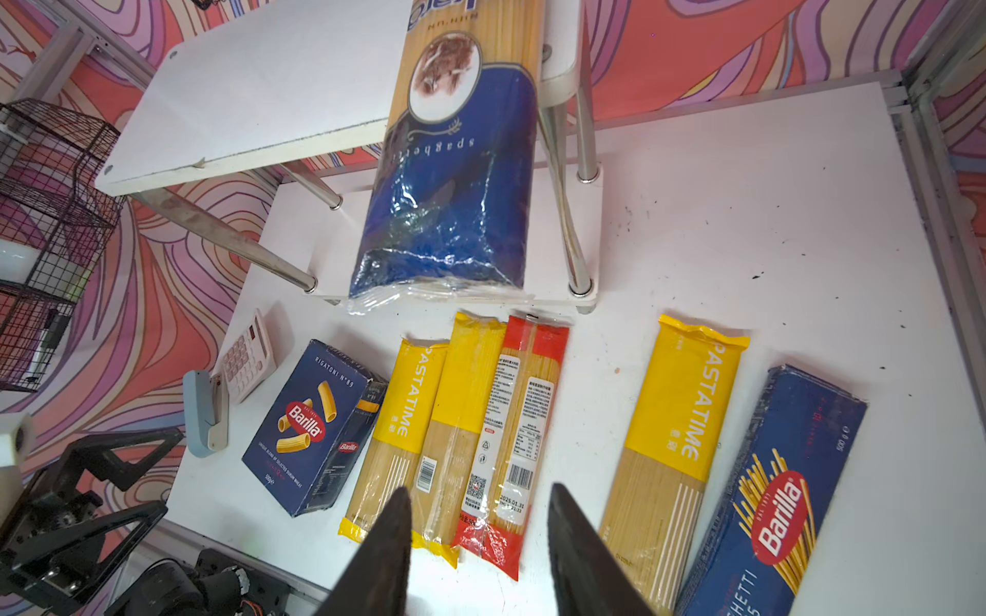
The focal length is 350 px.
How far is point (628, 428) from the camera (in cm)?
41.4
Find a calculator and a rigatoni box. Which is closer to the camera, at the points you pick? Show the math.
Calculator: at (248, 360), depth ≈ 66.8 cm
Rigatoni box: at (316, 426), depth ≈ 50.2 cm
Depths: 50.2 < 66.8
Answer: rigatoni box
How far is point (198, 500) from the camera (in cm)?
62.9
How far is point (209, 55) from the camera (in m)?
0.374
